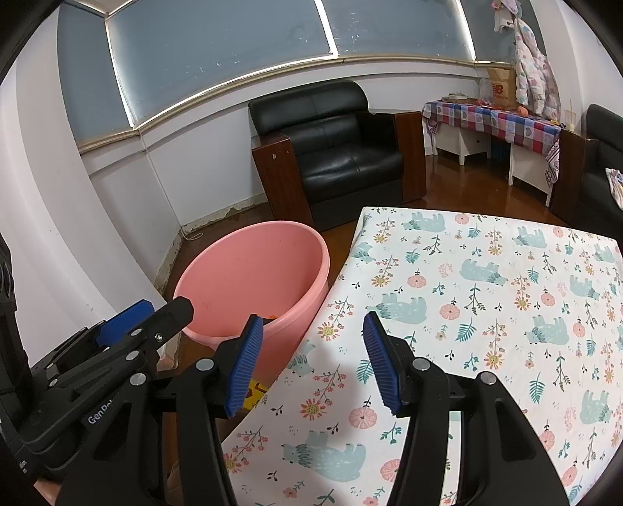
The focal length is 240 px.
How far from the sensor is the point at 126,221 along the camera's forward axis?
1.072 meters

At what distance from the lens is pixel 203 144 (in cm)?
151.1

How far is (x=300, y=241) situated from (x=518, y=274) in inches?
12.56

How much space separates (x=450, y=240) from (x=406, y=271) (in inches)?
3.61

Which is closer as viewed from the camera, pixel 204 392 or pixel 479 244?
pixel 204 392

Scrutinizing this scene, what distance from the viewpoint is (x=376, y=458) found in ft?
0.432

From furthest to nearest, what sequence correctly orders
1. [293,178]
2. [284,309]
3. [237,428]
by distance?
[293,178], [284,309], [237,428]

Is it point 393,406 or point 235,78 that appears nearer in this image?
point 393,406

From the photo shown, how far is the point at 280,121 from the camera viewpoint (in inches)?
54.05

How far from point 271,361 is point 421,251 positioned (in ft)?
0.792

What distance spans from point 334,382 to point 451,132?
2172mm

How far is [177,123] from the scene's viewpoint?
1.325m

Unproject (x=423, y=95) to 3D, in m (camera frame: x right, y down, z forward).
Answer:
(0.988, -1.435, 1.618)

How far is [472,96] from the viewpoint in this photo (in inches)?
64.70

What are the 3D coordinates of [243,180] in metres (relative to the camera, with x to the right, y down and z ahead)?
(-0.546, -0.599, 1.765)

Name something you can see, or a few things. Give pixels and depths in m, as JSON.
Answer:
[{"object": "counter", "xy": [487, 280], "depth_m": 0.234}]

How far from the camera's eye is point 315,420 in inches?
6.72

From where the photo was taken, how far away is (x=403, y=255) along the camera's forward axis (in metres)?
0.307
